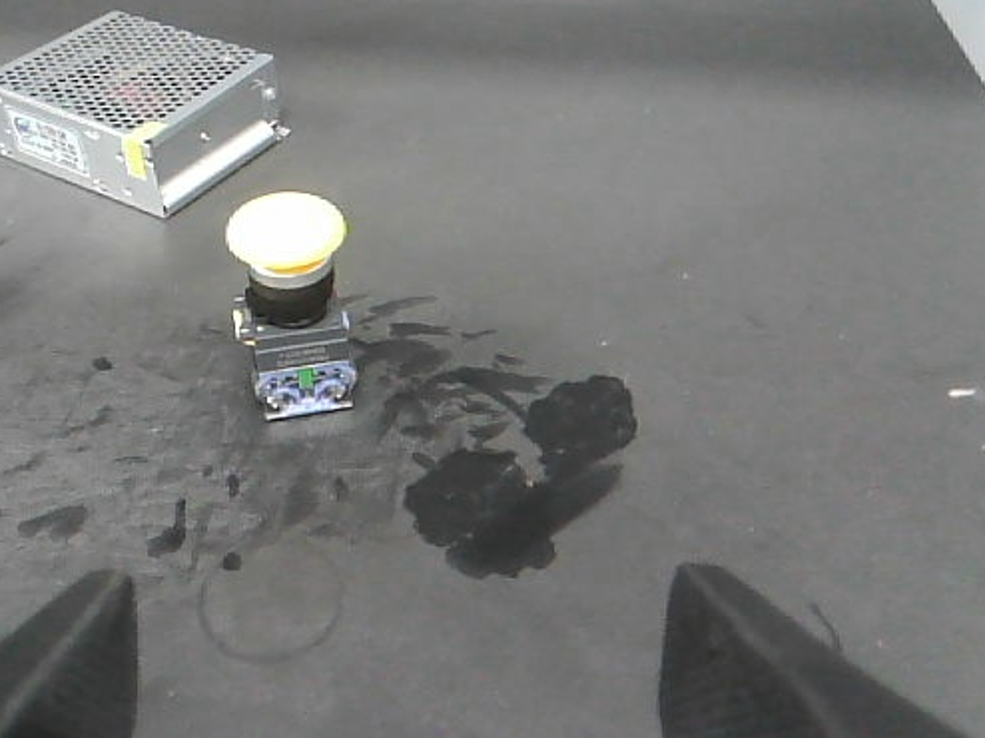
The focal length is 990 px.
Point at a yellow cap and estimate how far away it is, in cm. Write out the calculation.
Position in the image: (286, 234)
Edges: (226, 233), (345, 233)
Span in pixels = 345 - 226 = 119 px
Real span ~ 3.9 cm
Depth = focal length * real span / span in pixels = 990 * 3.9 / 119 = 32.4 cm
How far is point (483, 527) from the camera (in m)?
0.324
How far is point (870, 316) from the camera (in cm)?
40.3
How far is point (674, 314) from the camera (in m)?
0.406
